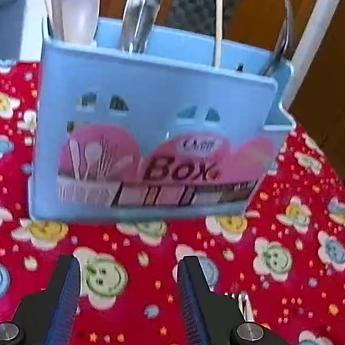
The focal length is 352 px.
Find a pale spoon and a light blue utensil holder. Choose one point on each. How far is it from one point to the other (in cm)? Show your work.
Pale spoon: at (80, 7), depth ≈ 20.1 cm
Light blue utensil holder: at (151, 137), depth ≈ 21.0 cm
Gap across the image ≈ 9.3 cm
Depth gap = 21.0 - 20.1 = 0.9 cm
Distance = sqrt(gap across the image^2 + depth gap^2) = sqrt(9.3^2 + 0.9^2) = 9.3 cm
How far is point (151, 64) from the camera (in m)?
0.181
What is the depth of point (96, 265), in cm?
21.7
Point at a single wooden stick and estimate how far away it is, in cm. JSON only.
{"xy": [218, 21], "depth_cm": 23.6}
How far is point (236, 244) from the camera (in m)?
0.266
